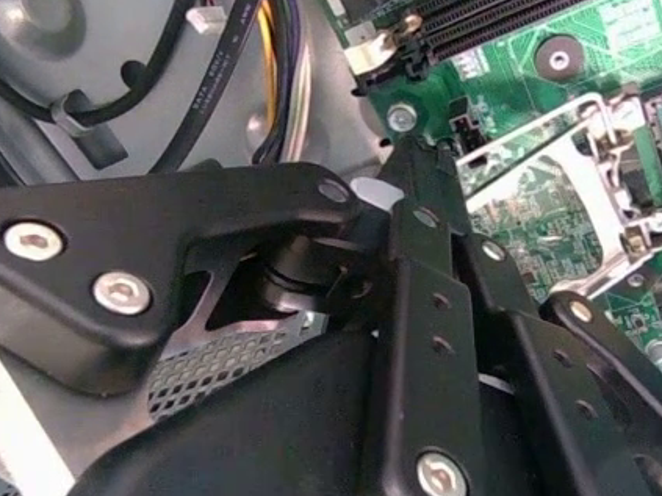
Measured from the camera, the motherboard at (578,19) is 145 millimeters away.
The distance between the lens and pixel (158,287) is 77 millimeters.
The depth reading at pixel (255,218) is 97 millimeters.
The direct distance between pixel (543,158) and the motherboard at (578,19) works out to 38 millimeters.
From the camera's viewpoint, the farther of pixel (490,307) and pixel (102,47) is pixel (102,47).
